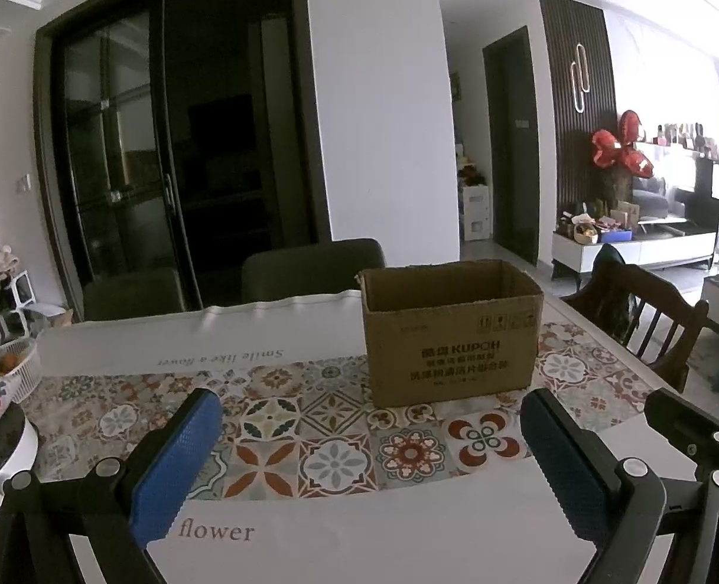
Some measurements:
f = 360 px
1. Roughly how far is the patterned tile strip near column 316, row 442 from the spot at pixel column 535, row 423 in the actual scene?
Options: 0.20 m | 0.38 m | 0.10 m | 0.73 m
0.38 m
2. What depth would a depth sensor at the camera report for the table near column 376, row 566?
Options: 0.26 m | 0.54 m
0.26 m
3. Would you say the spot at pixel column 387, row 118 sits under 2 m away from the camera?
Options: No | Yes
Yes
